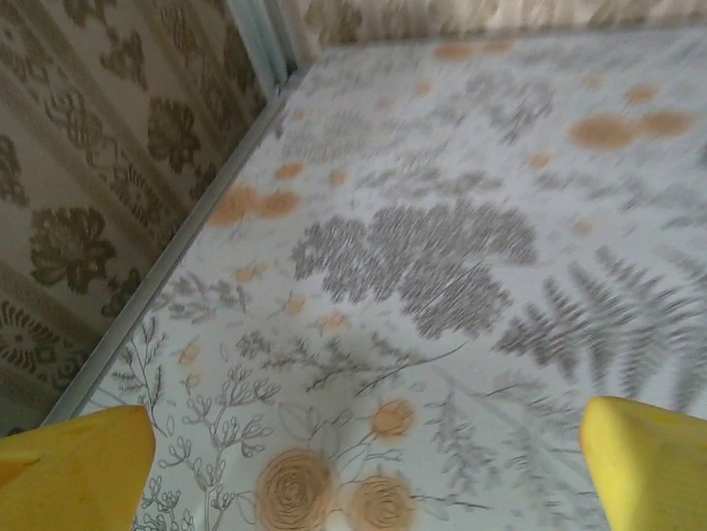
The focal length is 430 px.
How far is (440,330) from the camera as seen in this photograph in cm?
23.5

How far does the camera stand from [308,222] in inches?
12.18

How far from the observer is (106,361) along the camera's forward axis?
0.946 feet

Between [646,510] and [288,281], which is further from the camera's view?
[288,281]

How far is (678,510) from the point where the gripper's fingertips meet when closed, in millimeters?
56

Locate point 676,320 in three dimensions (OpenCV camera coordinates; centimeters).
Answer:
(15.8, 2.7, 21.1)

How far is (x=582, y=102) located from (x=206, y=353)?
32.9 centimetres

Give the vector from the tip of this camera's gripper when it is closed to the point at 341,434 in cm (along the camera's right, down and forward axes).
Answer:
(-0.9, 4.8, 11.6)

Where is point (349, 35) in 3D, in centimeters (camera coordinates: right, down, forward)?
(-0.9, -25.9, 48.2)

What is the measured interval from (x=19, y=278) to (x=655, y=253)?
39.3 centimetres

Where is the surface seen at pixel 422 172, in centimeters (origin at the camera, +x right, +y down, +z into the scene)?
(4.8, -7.0, 31.8)

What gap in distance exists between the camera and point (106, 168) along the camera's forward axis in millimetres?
336

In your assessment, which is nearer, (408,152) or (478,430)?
(478,430)

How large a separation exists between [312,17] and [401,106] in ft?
0.633

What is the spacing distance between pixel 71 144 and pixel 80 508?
12.26 inches

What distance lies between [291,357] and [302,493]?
7.1 centimetres

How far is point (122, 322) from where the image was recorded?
0.330 metres

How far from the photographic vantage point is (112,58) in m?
0.330

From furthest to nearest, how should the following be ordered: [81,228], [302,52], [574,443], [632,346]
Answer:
[302,52] > [81,228] > [632,346] > [574,443]

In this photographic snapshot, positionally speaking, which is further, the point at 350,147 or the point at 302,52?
the point at 302,52

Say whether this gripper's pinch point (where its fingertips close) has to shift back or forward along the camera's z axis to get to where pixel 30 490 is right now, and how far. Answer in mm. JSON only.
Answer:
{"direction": "back", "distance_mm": 31}

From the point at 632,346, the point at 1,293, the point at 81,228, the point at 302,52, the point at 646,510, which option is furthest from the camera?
the point at 302,52

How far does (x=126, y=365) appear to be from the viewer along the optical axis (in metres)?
0.263

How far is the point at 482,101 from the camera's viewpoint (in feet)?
1.178

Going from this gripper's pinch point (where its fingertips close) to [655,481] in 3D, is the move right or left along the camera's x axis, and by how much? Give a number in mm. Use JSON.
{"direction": "right", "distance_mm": 48}

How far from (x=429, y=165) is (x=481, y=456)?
0.207 metres

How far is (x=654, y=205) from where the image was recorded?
0.256 metres
